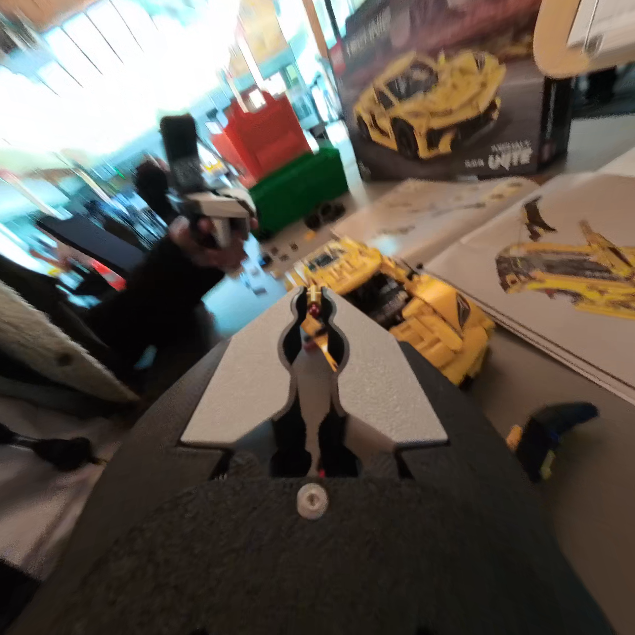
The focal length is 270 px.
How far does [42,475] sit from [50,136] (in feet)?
21.30

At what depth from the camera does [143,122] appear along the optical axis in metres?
4.52

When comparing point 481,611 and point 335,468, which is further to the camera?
point 335,468

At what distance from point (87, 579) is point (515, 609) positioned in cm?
6.4

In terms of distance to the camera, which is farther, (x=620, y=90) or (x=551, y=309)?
(x=620, y=90)

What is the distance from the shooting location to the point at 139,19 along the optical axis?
3.93 metres

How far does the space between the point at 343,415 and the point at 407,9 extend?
55.2 centimetres

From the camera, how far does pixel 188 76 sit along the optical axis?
174.15 inches

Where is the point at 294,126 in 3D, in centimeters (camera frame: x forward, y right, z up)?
(108.3, -9.5, 77.8)

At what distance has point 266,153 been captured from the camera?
106.6cm

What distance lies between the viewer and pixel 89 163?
4.68m

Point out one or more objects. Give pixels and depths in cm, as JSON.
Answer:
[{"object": "red pin", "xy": [314, 309], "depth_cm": 13.9}, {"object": "lego set box", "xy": [446, 103], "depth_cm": 39.5}, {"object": "booklet pages", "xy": [549, 275], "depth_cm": 23.4}]

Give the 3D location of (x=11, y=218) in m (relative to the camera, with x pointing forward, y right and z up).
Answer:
(4.312, -4.959, 1.598)

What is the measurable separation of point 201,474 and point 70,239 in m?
1.29

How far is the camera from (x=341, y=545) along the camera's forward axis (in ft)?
0.14

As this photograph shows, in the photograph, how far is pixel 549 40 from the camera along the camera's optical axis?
257 mm

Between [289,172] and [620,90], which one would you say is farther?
[620,90]

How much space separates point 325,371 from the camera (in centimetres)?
27.8
